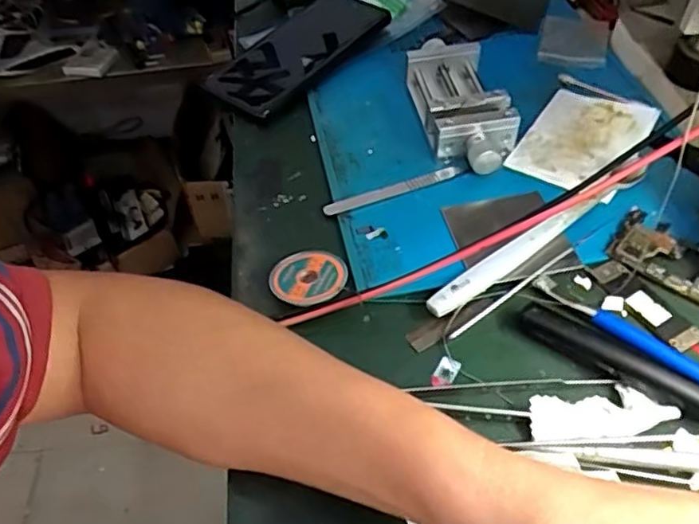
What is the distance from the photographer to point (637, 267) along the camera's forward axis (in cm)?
37.3

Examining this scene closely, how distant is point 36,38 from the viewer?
39.57 inches

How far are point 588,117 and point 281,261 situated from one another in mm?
252

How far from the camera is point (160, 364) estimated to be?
27.6 cm

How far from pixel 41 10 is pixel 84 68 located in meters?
0.195

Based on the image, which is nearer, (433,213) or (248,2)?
(433,213)

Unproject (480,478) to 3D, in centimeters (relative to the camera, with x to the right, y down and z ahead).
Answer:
(4.5, 7.5, 21.6)

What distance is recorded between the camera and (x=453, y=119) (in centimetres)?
42.1

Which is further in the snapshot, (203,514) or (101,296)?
(203,514)

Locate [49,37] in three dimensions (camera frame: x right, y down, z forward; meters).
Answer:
(-0.508, -0.381, 1.013)

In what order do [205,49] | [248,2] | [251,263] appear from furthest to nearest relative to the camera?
[205,49], [248,2], [251,263]

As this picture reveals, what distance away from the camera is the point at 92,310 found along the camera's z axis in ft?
0.982

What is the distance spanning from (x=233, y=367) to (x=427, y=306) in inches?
5.07

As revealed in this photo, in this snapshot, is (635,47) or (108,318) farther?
(635,47)

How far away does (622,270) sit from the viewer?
0.374m

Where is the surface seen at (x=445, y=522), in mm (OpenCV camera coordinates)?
(34, 92, 219)

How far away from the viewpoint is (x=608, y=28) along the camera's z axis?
52.8 centimetres

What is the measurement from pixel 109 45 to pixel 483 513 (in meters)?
0.959

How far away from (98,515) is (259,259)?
33.84 inches

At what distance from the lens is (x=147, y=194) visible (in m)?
1.332

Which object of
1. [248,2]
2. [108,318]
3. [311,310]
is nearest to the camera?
[108,318]

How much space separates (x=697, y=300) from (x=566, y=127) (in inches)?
6.11

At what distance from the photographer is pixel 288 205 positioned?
0.420 metres
